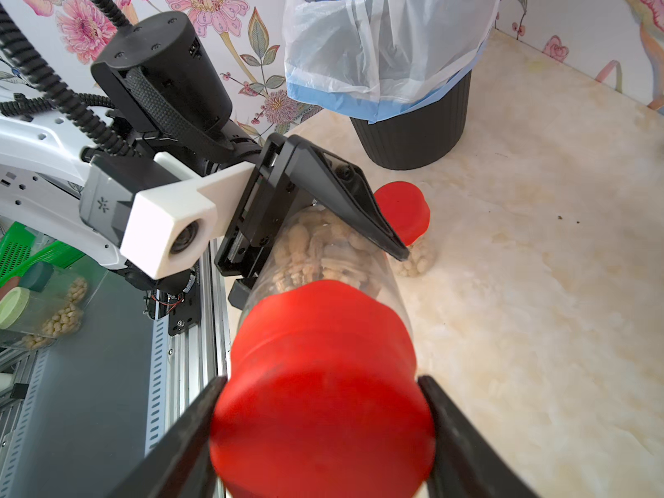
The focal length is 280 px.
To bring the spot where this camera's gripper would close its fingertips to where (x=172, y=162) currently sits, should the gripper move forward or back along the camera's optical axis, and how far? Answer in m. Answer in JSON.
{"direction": "forward", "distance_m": 0.034}

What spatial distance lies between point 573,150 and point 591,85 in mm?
123

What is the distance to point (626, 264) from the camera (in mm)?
333

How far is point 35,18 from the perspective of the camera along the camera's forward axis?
444 millimetres

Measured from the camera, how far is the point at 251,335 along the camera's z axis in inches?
3.47

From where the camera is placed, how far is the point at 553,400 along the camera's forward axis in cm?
30.6

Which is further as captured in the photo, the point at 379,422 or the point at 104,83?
the point at 104,83

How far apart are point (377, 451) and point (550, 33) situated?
659 mm

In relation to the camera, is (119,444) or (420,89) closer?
(420,89)

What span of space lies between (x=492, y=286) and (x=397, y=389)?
35.4 cm

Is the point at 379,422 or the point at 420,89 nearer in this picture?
the point at 379,422

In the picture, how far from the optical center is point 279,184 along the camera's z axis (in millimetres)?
161

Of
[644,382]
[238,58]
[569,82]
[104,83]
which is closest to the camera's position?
[104,83]

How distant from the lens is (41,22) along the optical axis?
449 millimetres

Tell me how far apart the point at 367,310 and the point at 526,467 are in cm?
32.6

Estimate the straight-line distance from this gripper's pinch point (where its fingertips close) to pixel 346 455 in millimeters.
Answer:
23

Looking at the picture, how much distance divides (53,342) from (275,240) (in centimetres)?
84.7

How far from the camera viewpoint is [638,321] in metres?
0.309

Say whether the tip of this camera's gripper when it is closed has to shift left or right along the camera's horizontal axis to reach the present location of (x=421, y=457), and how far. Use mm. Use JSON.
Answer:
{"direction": "right", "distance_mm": 28}

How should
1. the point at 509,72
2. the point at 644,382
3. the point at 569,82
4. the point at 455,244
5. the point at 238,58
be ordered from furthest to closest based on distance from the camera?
the point at 238,58
the point at 509,72
the point at 569,82
the point at 455,244
the point at 644,382

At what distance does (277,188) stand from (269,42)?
0.590 meters

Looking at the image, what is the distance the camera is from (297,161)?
155mm

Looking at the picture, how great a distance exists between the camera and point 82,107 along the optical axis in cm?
11.7

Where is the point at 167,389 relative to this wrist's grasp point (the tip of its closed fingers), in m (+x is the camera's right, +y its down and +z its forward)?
(-0.286, 0.182, 0.388)

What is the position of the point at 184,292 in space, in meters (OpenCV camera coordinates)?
(-0.301, 0.081, 0.555)

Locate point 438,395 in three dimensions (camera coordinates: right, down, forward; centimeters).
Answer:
(3.1, 4.0, 8.5)

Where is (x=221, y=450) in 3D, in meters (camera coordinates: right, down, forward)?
(-0.030, 0.050, 0.075)
